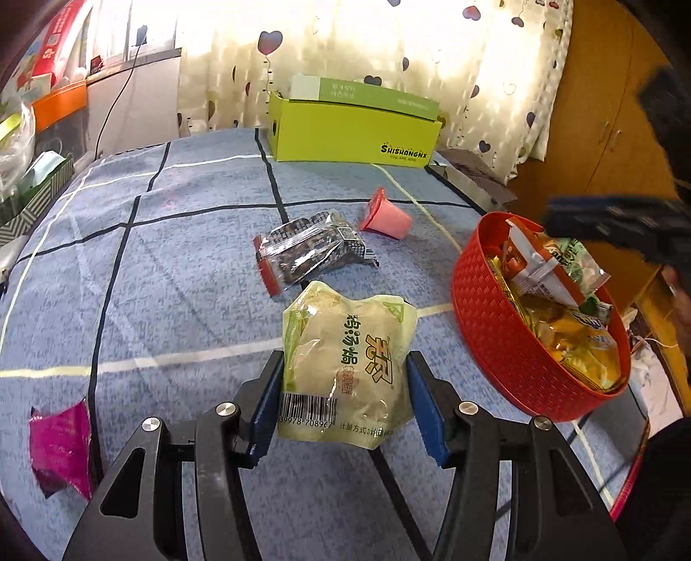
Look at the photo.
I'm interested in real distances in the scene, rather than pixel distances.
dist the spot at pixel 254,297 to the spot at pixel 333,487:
13.0cm.
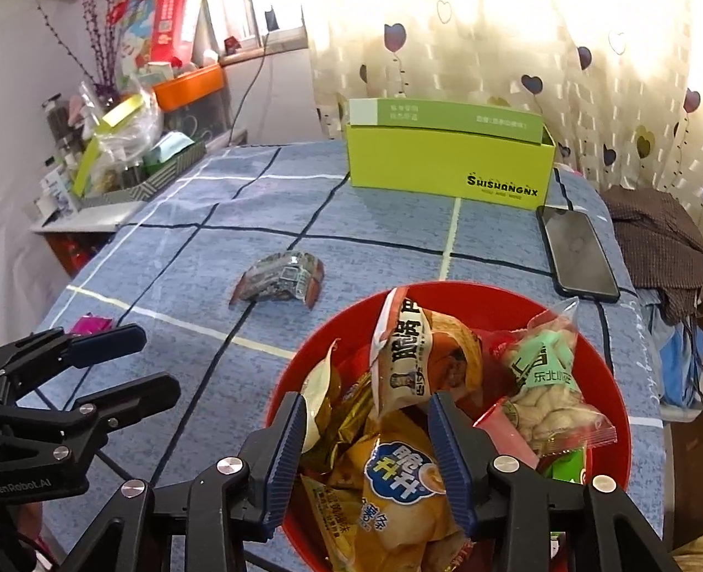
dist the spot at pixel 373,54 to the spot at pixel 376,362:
67.2cm.
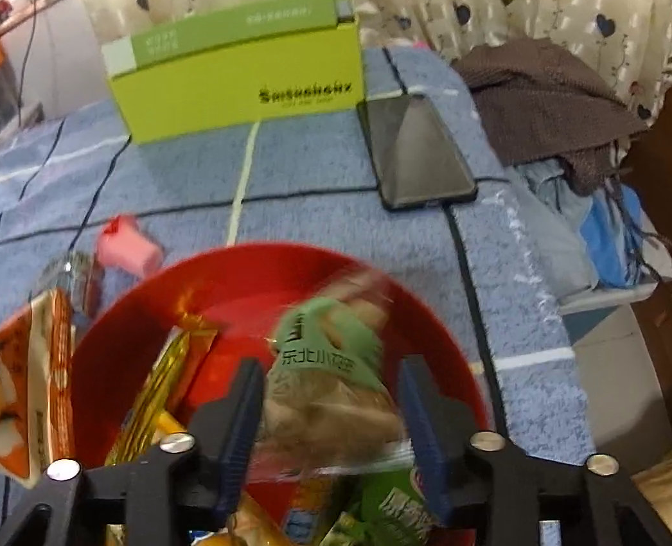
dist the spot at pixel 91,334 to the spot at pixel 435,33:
71.4cm.
